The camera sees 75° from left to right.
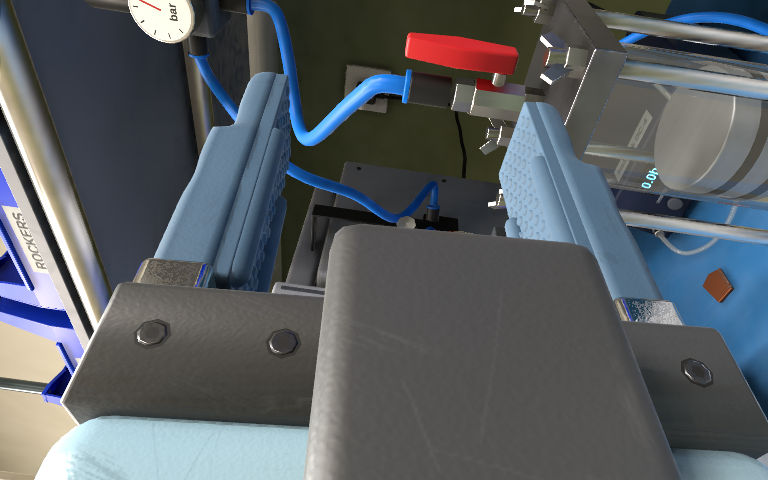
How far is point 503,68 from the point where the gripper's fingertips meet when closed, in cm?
7.9

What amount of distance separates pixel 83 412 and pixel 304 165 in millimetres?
1031

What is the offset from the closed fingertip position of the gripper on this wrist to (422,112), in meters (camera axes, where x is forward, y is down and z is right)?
(0.814, -0.213, 0.069)

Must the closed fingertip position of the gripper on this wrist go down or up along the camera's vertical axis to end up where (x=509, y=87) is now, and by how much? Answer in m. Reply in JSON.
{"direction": "up", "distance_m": 0.032}

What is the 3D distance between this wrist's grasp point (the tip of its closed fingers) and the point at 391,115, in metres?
0.849

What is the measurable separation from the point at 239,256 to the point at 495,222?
51.8 centimetres

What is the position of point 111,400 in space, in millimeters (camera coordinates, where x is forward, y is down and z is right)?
(61, 20, -33)

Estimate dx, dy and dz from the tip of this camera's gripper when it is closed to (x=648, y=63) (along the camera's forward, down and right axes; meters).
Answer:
(0.023, -0.028, 0.089)

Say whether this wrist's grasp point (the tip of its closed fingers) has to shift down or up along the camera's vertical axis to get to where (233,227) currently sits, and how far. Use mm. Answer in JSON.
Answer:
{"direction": "down", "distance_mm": 32}

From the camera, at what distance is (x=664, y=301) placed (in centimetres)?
9.5

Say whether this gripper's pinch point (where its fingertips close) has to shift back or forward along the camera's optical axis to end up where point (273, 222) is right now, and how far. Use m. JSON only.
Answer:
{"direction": "back", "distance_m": 0.023}

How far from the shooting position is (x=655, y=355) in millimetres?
75

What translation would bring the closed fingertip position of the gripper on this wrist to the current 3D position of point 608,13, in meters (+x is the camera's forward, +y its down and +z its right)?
(0.068, -0.066, 0.095)

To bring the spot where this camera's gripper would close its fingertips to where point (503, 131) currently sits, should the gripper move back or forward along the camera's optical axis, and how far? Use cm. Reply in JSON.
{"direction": "forward", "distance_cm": 10.8}

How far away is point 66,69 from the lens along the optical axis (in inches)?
16.07

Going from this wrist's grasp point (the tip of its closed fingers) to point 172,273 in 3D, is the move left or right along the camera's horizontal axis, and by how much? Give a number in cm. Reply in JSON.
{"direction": "left", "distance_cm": 4.2}

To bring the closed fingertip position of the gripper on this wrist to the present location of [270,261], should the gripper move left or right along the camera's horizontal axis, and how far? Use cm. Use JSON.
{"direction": "left", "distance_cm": 3.4}

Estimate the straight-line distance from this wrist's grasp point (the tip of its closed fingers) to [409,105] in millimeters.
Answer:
838

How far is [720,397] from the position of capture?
0.072m

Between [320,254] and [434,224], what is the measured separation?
0.419ft
